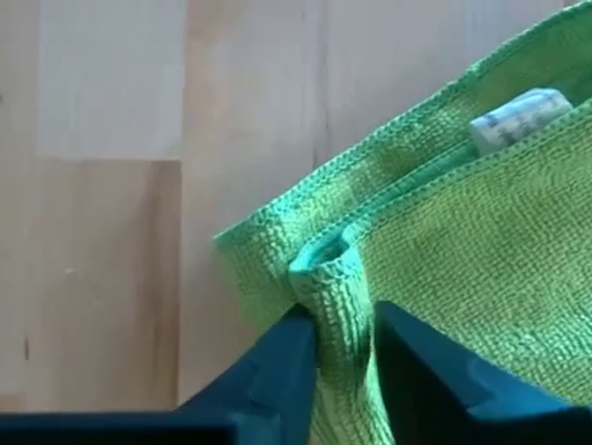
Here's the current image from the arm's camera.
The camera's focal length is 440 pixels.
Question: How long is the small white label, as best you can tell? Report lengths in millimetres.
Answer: 27 millimetres.

